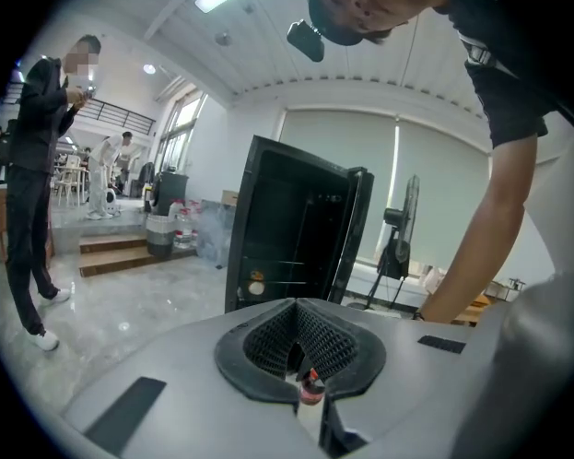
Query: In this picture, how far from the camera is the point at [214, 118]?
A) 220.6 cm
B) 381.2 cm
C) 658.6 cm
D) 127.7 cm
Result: A
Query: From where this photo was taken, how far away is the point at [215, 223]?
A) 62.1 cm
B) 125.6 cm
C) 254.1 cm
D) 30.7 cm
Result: B
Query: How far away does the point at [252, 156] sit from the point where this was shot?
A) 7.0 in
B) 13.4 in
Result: B
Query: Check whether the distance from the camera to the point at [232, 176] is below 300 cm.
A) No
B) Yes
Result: B
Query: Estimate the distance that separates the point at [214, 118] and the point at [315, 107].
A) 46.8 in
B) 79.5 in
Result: B
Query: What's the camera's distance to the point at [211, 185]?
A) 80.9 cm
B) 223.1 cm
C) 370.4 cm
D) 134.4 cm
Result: B
